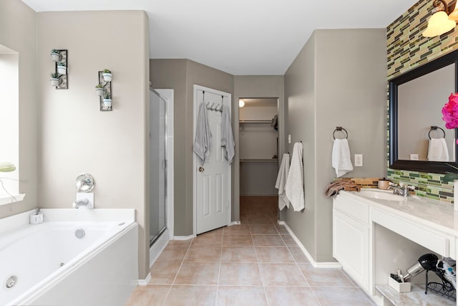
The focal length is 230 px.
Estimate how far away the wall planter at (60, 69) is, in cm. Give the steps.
Opposite edges: (59, 49), (59, 89)
True size ~ 34.7 cm
Apparent size = 89 - 49 = 40 px
Depth = focal length * true size / apparent size = 230 * 34.7 / 40 = 199.5 cm
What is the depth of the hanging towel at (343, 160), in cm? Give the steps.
Opposite edges: (336, 138), (343, 175)
True size ~ 36.0 cm
Apparent size = sqrt((343 - 336)**2 + (175 - 138)**2) = 38 px
Depth = focal length * true size / apparent size = 230 * 36.0 / 38 = 217.9 cm
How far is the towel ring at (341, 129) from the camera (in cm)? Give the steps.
Opposite edges: (332, 133), (348, 133)
True size ~ 15.7 cm
Apparent size = 348 - 332 = 16 px
Depth = focal length * true size / apparent size = 230 * 15.7 / 16 = 225.7 cm
